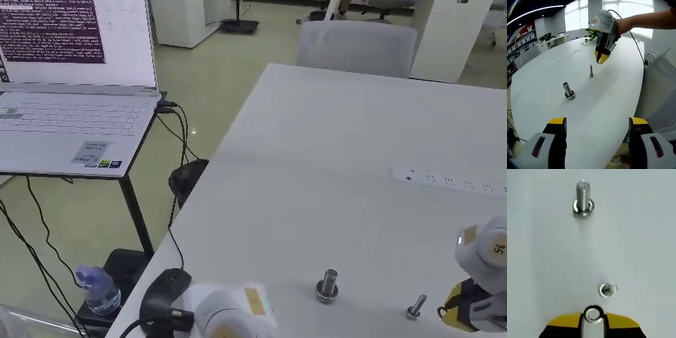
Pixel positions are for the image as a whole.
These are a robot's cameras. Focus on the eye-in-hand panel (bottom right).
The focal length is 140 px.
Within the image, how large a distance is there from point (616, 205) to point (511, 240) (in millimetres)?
204

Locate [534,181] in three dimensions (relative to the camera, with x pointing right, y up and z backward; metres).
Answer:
(-0.125, 0.160, -0.260)

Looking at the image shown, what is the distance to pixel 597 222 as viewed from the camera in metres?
0.23

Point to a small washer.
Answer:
(594, 315)

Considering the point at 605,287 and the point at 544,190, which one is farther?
the point at 544,190

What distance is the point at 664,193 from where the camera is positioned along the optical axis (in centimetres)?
27.2

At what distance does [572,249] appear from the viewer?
21.8 centimetres

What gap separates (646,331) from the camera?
185 millimetres

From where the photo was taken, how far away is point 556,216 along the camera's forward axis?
9.24 inches

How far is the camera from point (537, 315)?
0.18 metres

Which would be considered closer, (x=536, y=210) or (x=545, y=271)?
(x=545, y=271)

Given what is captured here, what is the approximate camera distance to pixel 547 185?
0.26 metres

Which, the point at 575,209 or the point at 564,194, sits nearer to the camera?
the point at 575,209

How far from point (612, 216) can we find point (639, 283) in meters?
0.12

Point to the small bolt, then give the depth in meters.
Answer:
(607, 290), 0.198 meters

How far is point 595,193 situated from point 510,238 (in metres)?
0.18

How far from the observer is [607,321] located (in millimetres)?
94

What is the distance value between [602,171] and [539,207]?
161 mm

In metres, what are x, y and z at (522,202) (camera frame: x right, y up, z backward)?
(-0.137, 0.103, -0.242)
